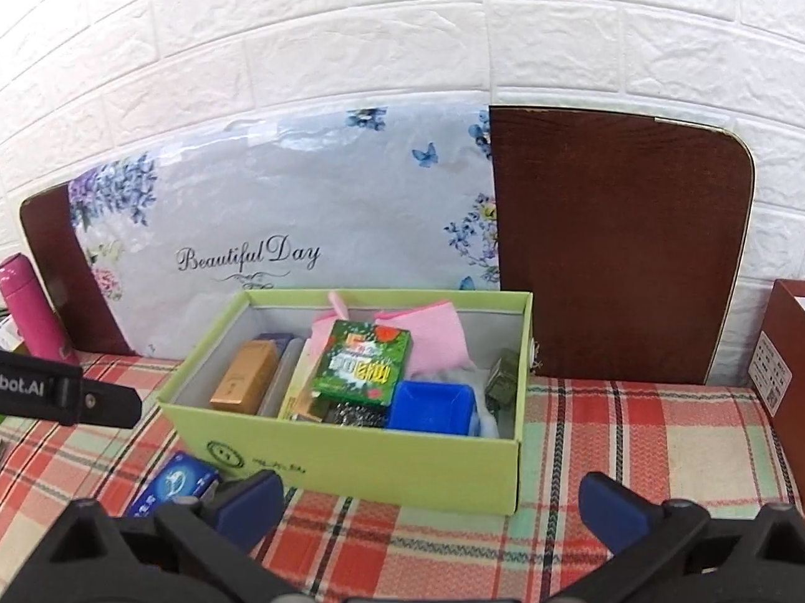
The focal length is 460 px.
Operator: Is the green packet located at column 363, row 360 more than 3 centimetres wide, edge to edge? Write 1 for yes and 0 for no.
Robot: 1
